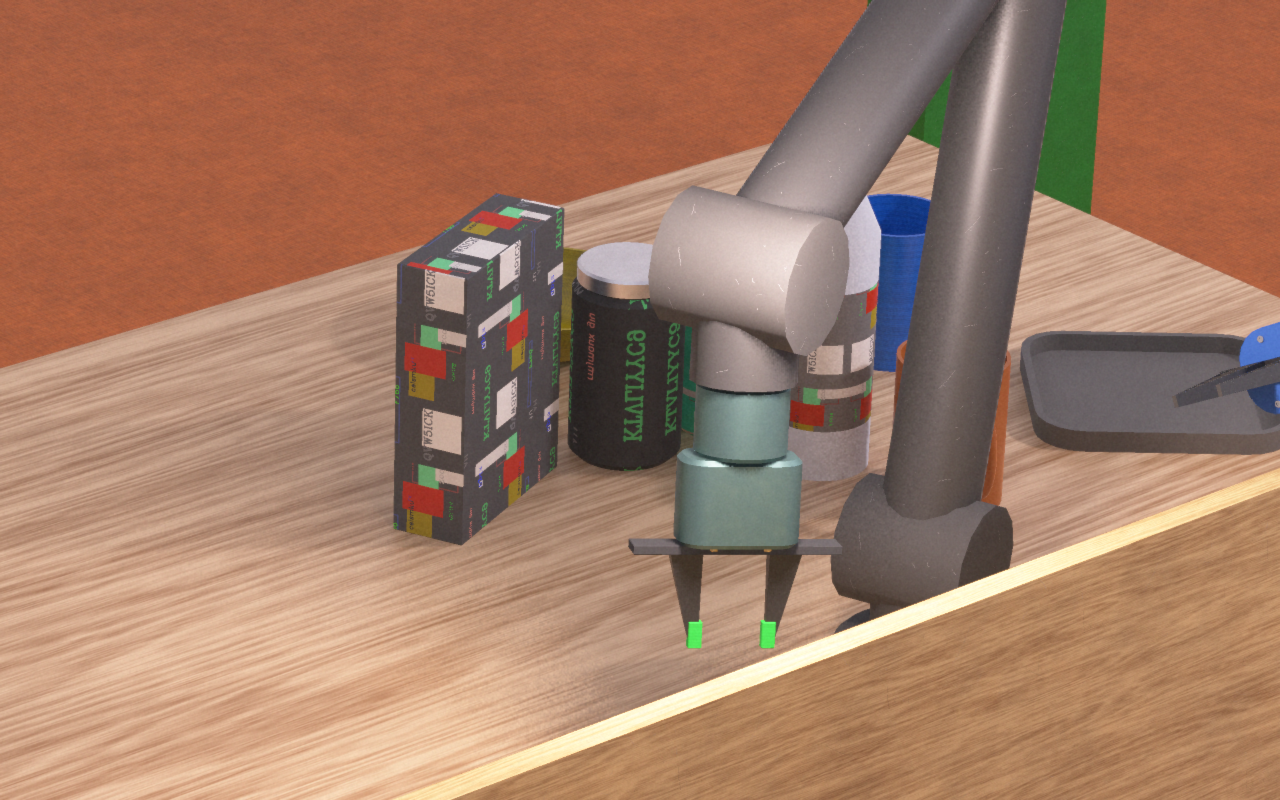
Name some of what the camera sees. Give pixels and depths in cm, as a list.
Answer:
- tray (1136, 391): 396.1 cm

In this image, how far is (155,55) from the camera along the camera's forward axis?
6364 mm

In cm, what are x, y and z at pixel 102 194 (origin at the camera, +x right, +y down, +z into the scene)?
(-62.4, -23.9, 594.9)

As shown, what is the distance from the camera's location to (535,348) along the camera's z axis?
3.73 meters

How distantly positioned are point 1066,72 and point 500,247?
1.81 m

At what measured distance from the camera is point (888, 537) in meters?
3.44

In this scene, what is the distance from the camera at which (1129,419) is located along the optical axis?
391.3 centimetres

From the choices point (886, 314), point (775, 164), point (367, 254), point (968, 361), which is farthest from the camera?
point (367, 254)

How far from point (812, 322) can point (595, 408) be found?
0.64 metres

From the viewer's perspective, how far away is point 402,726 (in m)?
3.43

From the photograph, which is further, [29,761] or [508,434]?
[508,434]

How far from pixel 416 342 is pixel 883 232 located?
1.751 feet

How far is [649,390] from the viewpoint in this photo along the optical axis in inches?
148.72

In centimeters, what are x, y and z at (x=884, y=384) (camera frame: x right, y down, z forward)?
(18.9, -1.2, 396.5)

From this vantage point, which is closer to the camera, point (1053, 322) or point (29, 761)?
point (29, 761)

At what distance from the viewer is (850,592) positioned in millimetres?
3470

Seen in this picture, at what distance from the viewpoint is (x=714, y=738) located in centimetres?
305.1

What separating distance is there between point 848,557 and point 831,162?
1.202ft
